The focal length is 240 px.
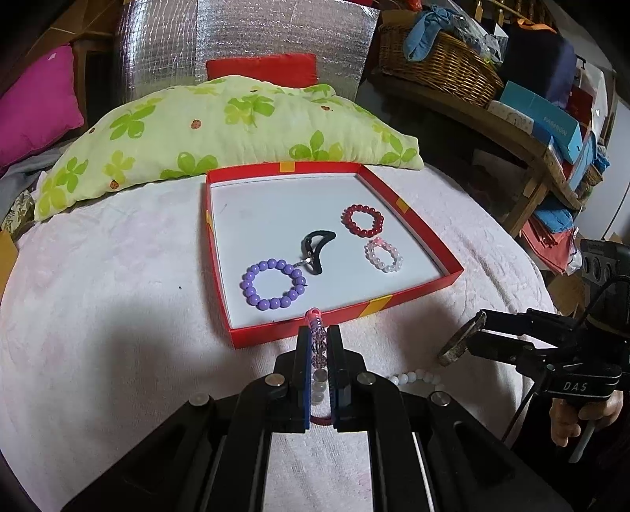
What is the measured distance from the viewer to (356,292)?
234 mm

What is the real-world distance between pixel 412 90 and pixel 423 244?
2.236ft

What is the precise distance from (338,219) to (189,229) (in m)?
0.19

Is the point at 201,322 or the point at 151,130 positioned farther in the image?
the point at 151,130

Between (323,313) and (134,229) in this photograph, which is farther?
(134,229)

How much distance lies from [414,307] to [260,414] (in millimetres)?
213

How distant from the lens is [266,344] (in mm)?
188

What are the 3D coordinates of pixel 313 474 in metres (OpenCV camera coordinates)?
(-0.001, 0.145, 0.126)

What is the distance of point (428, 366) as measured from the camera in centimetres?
19.4

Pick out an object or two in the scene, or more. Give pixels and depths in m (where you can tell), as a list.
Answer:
- red box lid (355, 311): 0.201 m
- wicker basket (437, 59)
- red bead bracelet (362, 221)
- purple bead bracelet (273, 284)
- black hair clip (317, 250): 0.255 m
- green floral pillow (220, 130): 0.334 m

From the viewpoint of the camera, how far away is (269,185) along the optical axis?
1.115 feet

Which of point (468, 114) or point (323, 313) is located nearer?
point (323, 313)

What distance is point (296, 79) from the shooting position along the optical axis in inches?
26.91

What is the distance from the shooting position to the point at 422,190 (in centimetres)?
47.0

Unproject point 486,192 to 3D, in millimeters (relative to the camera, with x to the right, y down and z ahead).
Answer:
(660, -299, 723)

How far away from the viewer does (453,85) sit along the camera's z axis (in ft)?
1.63

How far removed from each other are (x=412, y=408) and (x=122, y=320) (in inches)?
9.22

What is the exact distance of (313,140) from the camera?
15.89 inches
